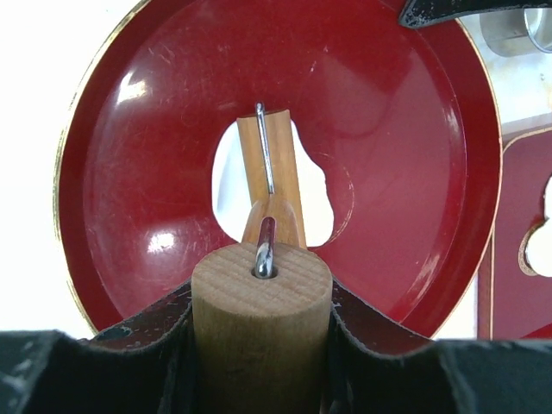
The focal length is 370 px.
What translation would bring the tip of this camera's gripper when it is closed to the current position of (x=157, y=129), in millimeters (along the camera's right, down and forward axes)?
(-63, -66, 64)

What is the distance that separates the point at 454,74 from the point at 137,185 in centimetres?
22.8

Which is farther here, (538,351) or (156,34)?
(156,34)

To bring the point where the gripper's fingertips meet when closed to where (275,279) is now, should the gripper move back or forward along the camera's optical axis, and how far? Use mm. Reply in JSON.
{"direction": "back", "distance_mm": 58}

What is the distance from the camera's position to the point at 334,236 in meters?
0.270

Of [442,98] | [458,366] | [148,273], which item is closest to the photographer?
[458,366]

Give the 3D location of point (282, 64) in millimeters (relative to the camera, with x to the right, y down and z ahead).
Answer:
(4, -88, 230)

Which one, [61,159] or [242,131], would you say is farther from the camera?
[242,131]

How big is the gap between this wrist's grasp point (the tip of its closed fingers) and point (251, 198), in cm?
7.5

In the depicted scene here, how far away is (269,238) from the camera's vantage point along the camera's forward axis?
108mm

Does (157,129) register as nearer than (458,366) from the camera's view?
No

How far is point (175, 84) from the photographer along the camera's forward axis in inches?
8.30

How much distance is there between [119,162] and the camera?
0.210 meters

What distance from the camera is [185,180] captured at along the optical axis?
224mm

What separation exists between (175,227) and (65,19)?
124 mm

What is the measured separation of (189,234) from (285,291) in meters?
0.157

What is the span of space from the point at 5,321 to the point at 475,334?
380 mm

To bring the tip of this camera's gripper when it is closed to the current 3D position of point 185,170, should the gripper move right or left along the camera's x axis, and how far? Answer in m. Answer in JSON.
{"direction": "left", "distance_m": 0.049}

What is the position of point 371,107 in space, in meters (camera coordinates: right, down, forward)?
(0.066, -0.069, 0.257)

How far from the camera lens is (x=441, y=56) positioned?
260 millimetres

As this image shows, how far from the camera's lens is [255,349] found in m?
0.075

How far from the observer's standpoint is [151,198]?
0.220m

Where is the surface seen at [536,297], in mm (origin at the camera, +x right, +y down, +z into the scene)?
(264, 92, 375)

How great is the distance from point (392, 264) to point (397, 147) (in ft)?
0.302

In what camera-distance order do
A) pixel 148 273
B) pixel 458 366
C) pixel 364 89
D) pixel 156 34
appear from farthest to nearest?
pixel 364 89 > pixel 148 273 > pixel 156 34 > pixel 458 366

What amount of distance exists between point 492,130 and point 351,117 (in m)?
0.109

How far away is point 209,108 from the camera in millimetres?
220
